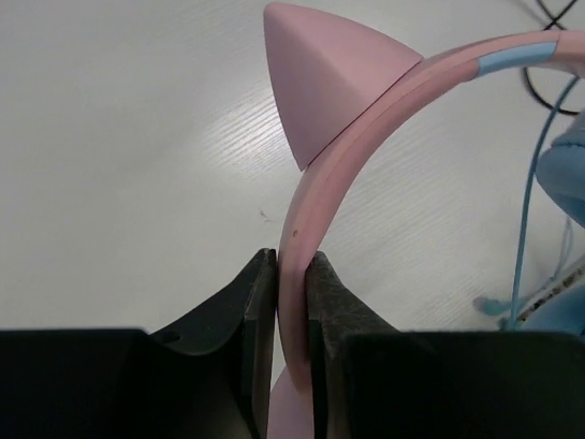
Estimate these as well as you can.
Q1. I'd like the distance from the camera to the surface at column 192, row 125. Round it.
A1. Approx. 36 cm.

Q2. I'd like the distance from the camera to the surface at column 46, row 26. Round it.
A2. Approx. 36 cm.

Q3. I'd like the distance from the camera to the surface at column 259, row 140. Round it.
A3. Approx. 37 cm.

